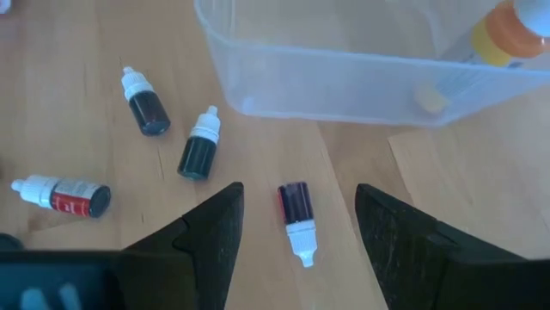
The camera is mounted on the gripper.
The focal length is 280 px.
Along the viewing direction, how far away is the small dark bottle located at (146, 106)? (in inches)
=> 6.8 inches
Edge to edge, how wide is the small dark bottle located at (146, 106)? (in inches)
=> 0.7 inches
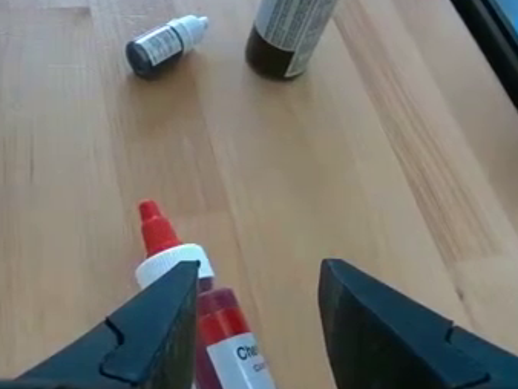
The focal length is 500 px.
Along the viewing direction, how far away is the tiny bottle located at (157, 51)? (in inches)
=> 9.4 inches
Edge to edge, how wide is the tiny bottle located at (157, 51)? (in inches)
=> 0.7 inches
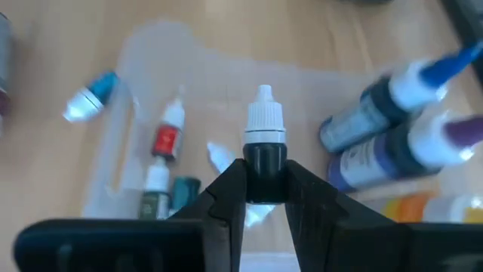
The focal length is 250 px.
Along the viewing direction, how far away is the small dark bottle located at (266, 147)? (in inches)
=> 3.8 inches
Edge to edge, how wide is the small red-labelled bottle located at (168, 140)? (in inches)
=> 0.7 inches
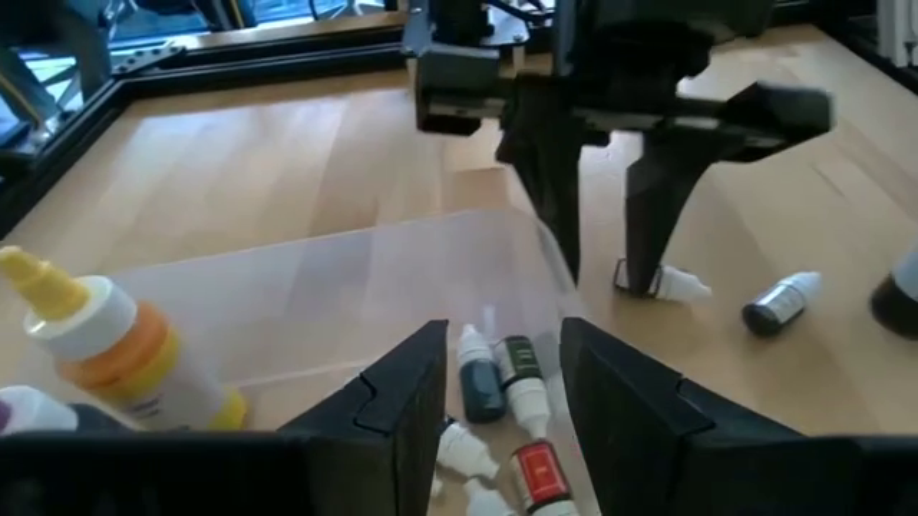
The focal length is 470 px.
Along the viewing direction, how far away is the tiny bottle located at (479, 374)? (in inches)
=> 8.2 inches
